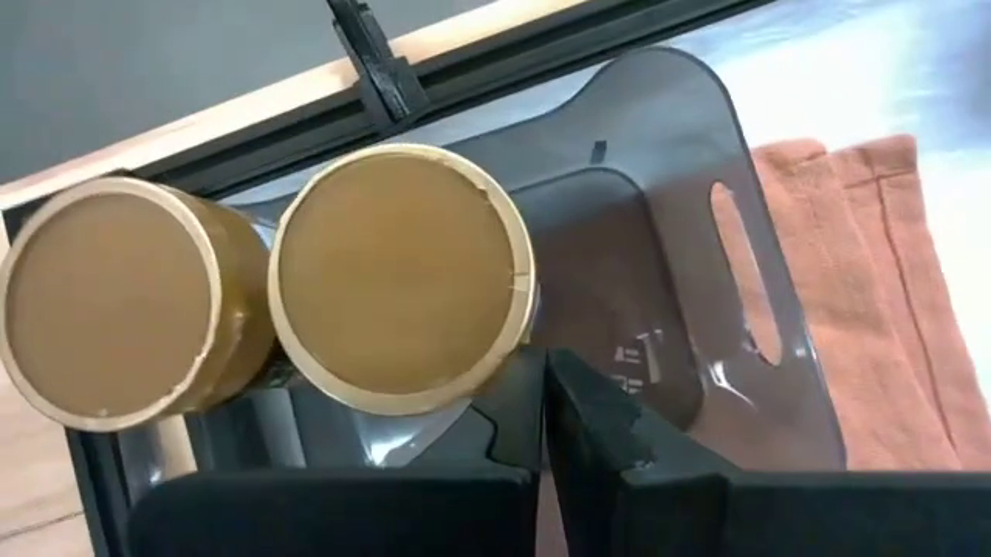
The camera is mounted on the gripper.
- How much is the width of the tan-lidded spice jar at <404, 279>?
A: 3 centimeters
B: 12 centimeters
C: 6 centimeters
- C: 6 centimeters
